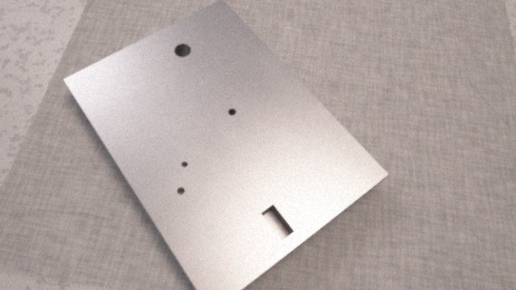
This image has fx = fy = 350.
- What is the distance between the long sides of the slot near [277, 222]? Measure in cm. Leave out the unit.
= 1.1
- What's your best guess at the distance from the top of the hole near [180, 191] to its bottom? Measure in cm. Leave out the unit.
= 0.8
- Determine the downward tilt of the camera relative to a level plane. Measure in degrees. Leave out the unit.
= 64
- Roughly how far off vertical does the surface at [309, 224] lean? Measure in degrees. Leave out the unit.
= 90
